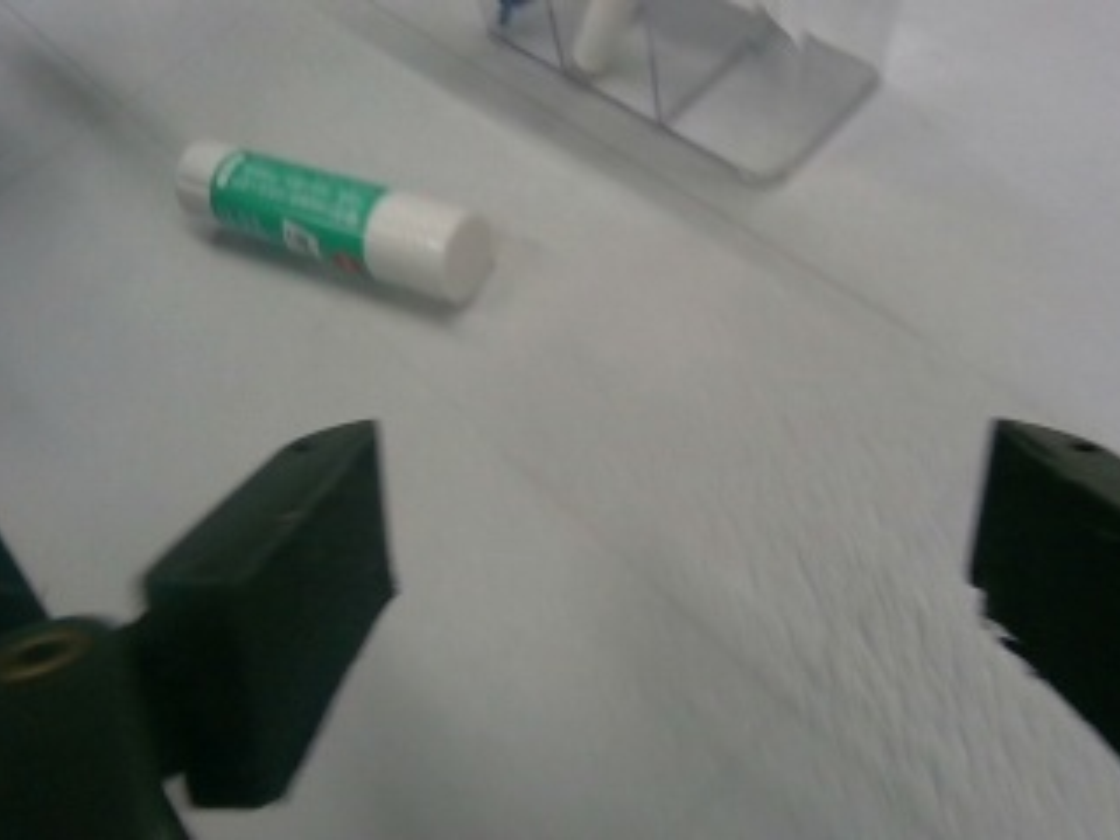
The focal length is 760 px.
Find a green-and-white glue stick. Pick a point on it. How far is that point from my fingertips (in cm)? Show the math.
Where the fingertips would meet: at (671, 463), depth ≈ 11.2 cm
Green-and-white glue stick: at (397, 236), depth ≈ 20.5 cm
Forward = object depth - fingertip depth = 20.5 - 11.2 = 9.3 cm
Right of the fingertips ≈ -6.6 cm
Down from the fingertips ≈ -5.6 cm
Total distance = √(forward² + right² + down²) = √(9.3² + (-6.6)² + (-5.6)²) = 12.7 cm
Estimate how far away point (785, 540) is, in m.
0.176
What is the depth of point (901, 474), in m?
0.179
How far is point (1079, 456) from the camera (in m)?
0.084
